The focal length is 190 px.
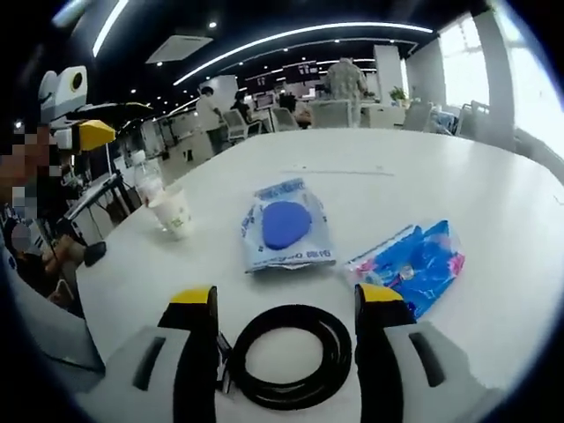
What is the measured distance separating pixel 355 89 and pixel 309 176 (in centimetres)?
232.7

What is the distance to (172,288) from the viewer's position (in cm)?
21.2

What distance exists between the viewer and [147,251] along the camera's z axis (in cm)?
29.3

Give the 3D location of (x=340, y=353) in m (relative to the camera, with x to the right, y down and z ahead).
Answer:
(0.046, 0.123, 0.117)

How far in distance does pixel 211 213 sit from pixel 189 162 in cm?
465.6

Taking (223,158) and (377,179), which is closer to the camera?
(377,179)

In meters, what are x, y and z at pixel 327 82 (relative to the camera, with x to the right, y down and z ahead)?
(0.579, -1.750, 2.123)

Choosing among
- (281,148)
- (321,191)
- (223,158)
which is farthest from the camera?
(223,158)

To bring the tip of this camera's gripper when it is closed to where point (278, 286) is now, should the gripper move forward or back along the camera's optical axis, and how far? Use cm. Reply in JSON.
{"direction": "forward", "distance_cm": 7.2}

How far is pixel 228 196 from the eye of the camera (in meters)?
0.420

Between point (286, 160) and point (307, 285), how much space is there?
1.398ft

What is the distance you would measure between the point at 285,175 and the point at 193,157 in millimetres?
4863

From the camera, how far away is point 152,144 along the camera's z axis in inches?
168.55

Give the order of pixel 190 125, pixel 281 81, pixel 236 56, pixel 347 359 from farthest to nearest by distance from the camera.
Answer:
pixel 190 125
pixel 236 56
pixel 281 81
pixel 347 359

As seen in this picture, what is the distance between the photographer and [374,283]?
136 mm

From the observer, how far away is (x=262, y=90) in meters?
3.041

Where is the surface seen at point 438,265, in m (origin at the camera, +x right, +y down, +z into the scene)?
(0.165, 0.062, 0.144)

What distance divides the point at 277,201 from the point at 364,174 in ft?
0.688

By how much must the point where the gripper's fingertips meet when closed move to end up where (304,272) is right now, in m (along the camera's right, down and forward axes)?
(0.011, 0.021, 0.083)

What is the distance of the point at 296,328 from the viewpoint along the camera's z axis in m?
0.152

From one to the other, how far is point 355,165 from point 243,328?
43.0cm

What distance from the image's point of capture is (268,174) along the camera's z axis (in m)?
0.487

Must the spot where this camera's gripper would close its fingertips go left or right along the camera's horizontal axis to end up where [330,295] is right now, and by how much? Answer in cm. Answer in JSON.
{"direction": "right", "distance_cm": 3.6}

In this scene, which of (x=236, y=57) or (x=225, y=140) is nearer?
(x=225, y=140)

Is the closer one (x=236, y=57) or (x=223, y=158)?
(x=223, y=158)

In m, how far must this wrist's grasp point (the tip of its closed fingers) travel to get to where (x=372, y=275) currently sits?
0.063

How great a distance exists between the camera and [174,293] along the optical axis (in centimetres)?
20.5
